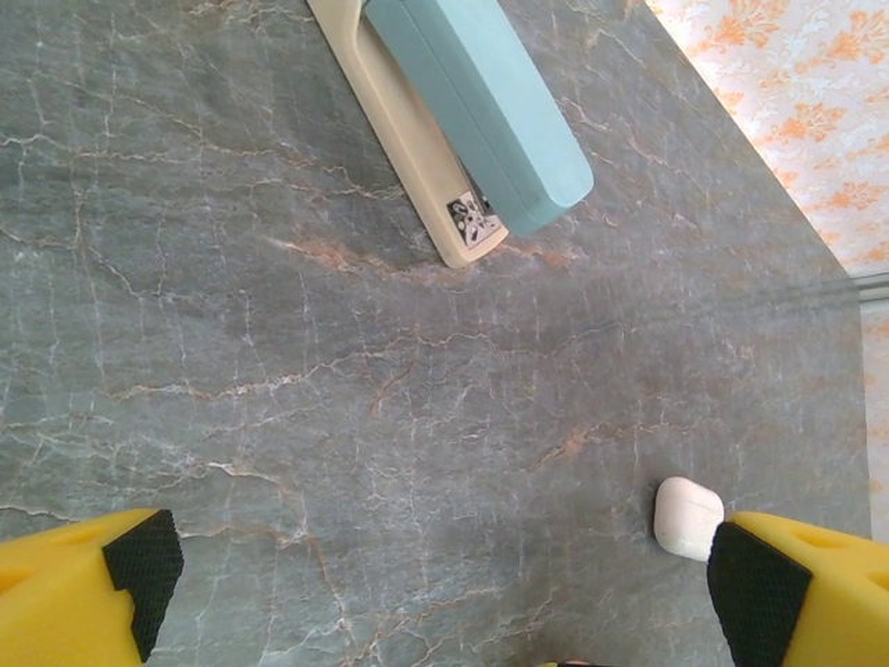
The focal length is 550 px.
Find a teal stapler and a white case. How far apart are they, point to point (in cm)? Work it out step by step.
Teal stapler: at (479, 118), depth ≈ 19.6 cm
White case: at (689, 517), depth ≈ 31.8 cm
Offset in the image plane ≈ 22.7 cm
Depth offset = 31.8 - 19.6 = 12.2 cm
Distance = √(offset in the image plane² + depth offset²) = √(22.7² + 12.2²) = 25.8 cm
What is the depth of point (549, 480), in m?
0.274
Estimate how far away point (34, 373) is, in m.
0.146
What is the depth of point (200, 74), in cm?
18.5
